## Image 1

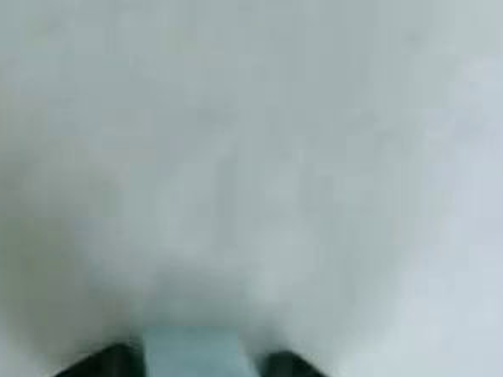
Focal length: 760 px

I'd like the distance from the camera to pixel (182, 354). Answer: It's 12 centimeters away.
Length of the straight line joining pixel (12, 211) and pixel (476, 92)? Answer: Approximately 7 centimeters.
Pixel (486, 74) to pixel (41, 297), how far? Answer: ~7 centimeters
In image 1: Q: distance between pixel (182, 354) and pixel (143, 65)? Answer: Looks like 5 centimeters.
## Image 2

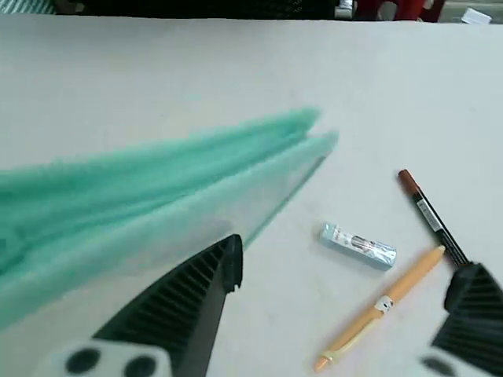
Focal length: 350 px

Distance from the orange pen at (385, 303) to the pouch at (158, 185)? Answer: My estimate is 20 centimeters.
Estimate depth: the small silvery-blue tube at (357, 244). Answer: Looks like 27 centimeters.
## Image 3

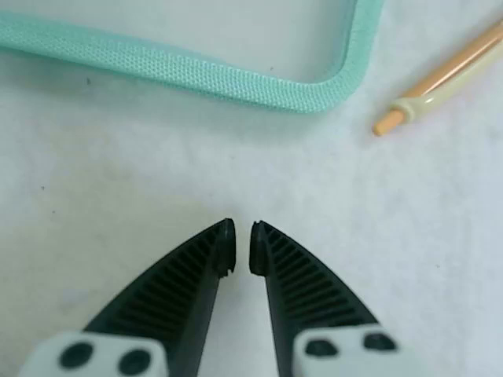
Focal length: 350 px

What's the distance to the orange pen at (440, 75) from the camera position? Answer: The camera is 17 centimeters from the orange pen at (440, 75).
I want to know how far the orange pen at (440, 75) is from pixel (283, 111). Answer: roughly 8 centimeters
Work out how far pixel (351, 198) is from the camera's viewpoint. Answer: Depth: 17 centimeters.
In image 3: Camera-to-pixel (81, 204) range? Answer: Close to 16 centimeters.
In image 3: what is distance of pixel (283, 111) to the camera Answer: The camera is 17 centimeters from pixel (283, 111).
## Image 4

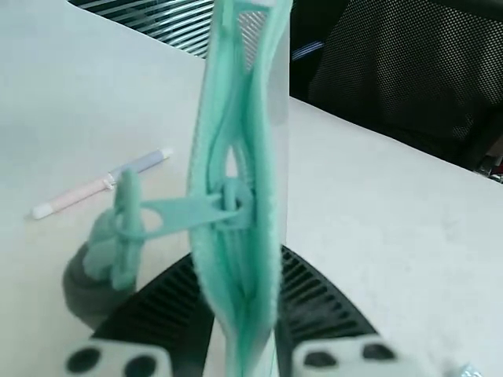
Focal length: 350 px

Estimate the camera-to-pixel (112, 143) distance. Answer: About 37 centimeters from the camera.
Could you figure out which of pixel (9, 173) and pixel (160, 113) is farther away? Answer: I think pixel (160, 113).
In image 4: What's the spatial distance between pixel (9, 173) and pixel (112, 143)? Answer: Roughly 9 centimeters in a straight line.
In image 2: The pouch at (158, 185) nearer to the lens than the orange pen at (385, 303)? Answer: Nope
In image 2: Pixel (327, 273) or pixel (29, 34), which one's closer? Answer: Pixel (327, 273) is closest.
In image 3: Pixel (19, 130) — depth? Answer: I'd say 16 centimeters.
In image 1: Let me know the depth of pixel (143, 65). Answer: I'd estimate 11 centimeters.
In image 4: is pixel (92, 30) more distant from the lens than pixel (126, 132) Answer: Yep
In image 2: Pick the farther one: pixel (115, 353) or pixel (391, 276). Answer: Pixel (391, 276) sits farther back.
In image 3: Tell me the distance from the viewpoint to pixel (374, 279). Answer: About 17 centimeters from the camera.
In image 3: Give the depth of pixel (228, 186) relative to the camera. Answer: Roughly 16 centimeters.
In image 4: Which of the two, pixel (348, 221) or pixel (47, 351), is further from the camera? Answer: Pixel (348, 221), by depth.
